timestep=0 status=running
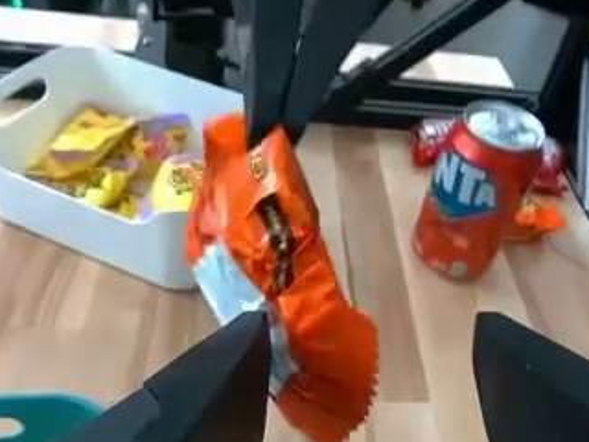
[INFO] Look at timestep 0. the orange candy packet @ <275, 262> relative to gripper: 19 mm left; 14 mm up; 4 mm forward.
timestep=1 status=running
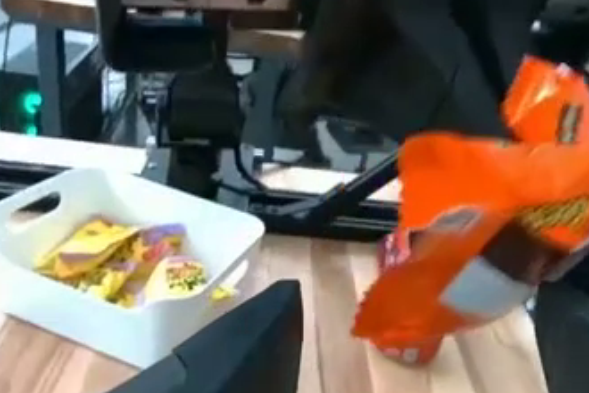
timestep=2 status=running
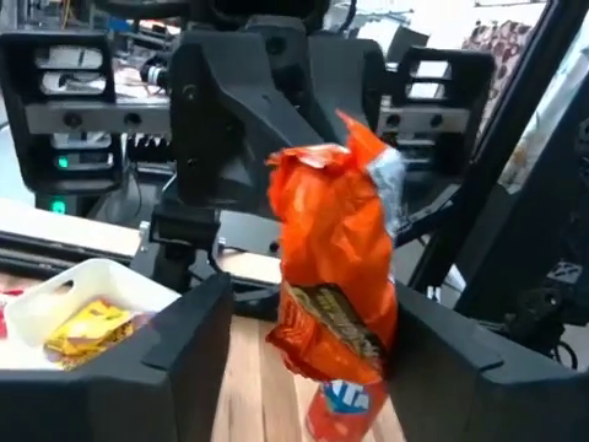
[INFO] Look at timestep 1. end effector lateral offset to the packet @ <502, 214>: 15 mm right.
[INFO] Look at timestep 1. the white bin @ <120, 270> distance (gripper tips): 445 mm.
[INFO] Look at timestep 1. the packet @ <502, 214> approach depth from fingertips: 10 mm.
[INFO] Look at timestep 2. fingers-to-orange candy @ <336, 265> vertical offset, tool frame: 24 mm up.
